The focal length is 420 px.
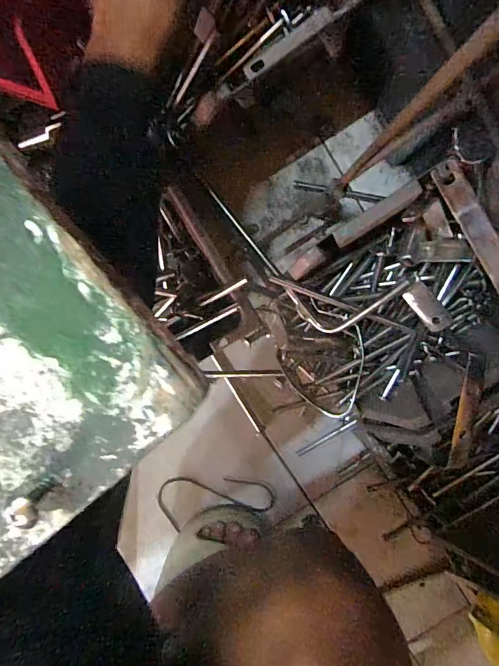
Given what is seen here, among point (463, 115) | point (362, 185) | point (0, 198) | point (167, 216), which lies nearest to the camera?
point (0, 198)

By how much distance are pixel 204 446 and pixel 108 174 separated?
40.6 centimetres

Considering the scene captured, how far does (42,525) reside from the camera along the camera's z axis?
12.7 cm

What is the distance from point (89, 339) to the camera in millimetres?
116

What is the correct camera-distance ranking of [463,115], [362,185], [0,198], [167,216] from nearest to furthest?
[0,198]
[463,115]
[167,216]
[362,185]

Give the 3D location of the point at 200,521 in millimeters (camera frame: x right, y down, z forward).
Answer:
(-75, 289, 651)

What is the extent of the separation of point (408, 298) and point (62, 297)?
370 millimetres

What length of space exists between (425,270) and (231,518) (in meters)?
0.458

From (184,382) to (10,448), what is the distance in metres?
0.054

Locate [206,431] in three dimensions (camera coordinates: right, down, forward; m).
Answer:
(-0.066, 0.152, 0.652)

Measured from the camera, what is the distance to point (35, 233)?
0.111 metres

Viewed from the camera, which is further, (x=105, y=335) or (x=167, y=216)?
(x=167, y=216)

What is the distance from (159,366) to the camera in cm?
11.8

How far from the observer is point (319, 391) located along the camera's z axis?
553 mm

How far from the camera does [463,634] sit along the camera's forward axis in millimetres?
702

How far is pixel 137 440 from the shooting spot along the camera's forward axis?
122mm

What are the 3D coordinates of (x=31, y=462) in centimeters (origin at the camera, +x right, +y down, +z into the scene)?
(-6.3, 3.7, 12.3)

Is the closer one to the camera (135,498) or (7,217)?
(7,217)

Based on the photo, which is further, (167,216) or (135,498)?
(135,498)

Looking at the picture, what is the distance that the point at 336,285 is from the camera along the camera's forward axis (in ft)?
1.690

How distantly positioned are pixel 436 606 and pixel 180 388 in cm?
86.9

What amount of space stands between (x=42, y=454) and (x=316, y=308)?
15.95 inches

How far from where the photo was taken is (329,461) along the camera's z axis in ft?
2.160
